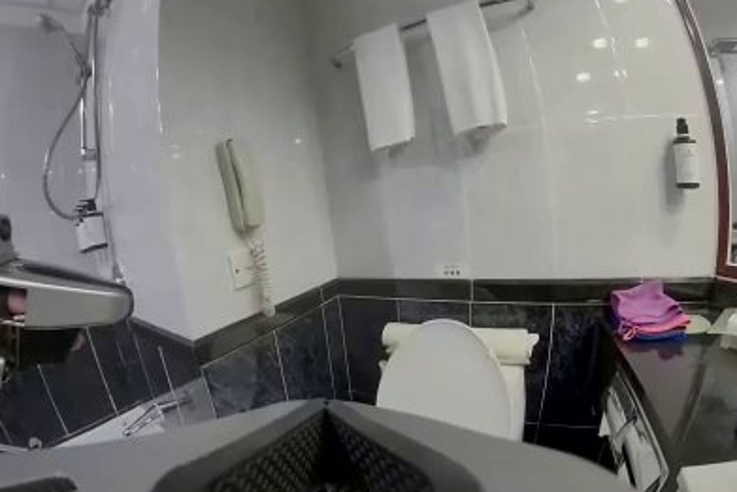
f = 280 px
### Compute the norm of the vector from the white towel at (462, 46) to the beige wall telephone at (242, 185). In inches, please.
About 25.0in.

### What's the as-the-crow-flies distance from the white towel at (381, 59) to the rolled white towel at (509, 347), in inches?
About 33.4in.

